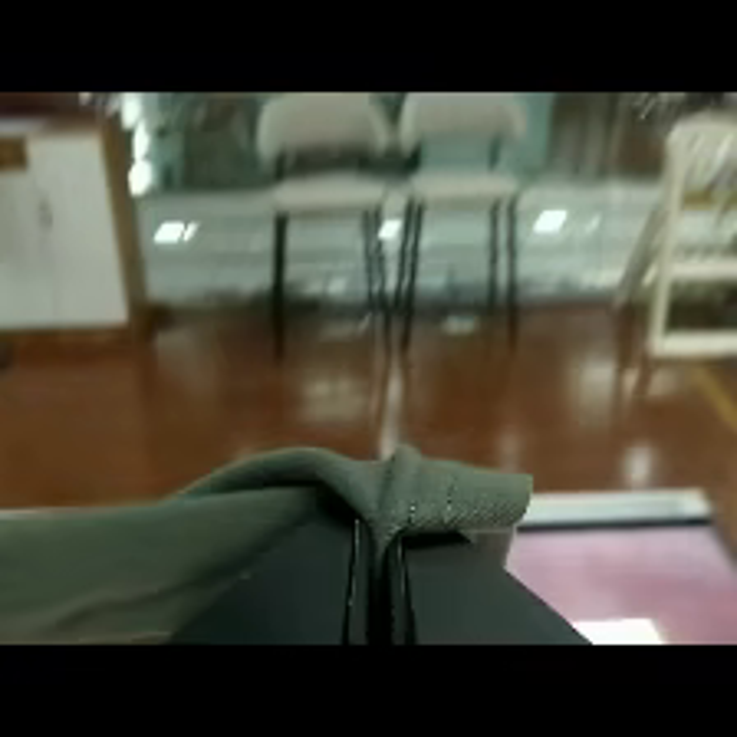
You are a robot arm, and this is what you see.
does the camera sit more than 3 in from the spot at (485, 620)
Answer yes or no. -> Yes.
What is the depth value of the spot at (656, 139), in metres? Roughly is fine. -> I'd estimate 3.50 m.
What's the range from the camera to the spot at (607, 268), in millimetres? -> I'd say 3791 mm.
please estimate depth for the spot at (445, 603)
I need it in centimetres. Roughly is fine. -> 12 cm from the camera.
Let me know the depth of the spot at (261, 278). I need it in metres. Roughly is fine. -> Somewhere near 3.89 m.
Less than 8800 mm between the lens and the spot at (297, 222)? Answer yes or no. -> Yes.
